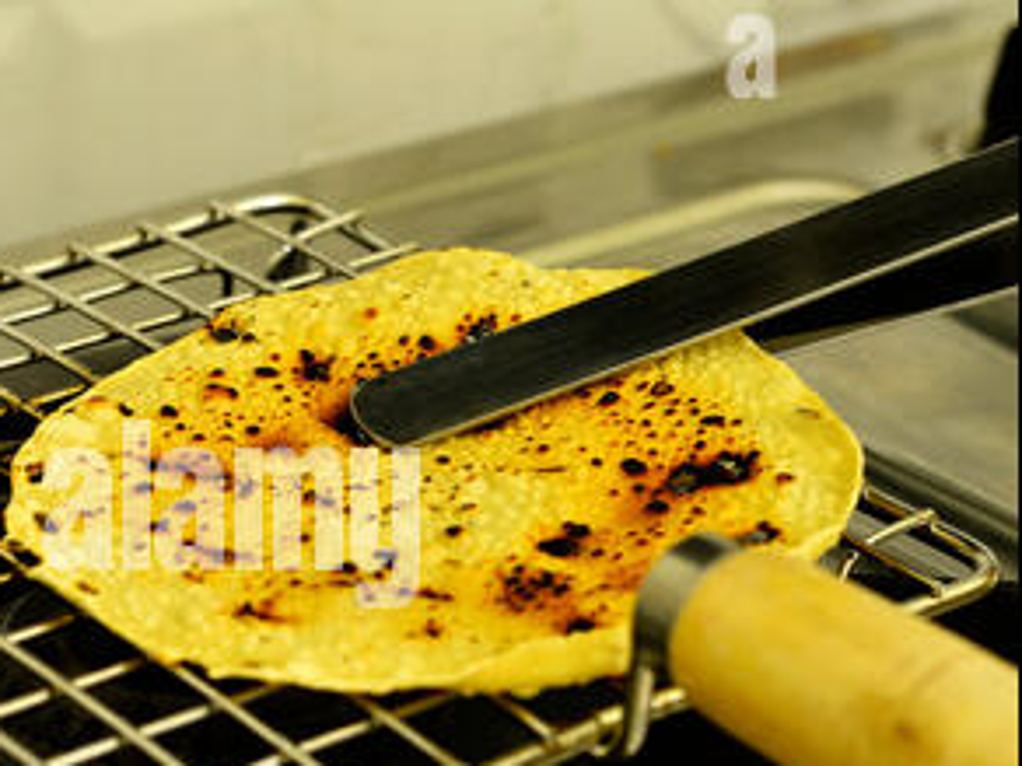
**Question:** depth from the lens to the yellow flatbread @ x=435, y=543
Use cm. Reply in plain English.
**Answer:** From where the picture was taken, the yellow flatbread @ x=435, y=543 is about 56.9 centimetres away.

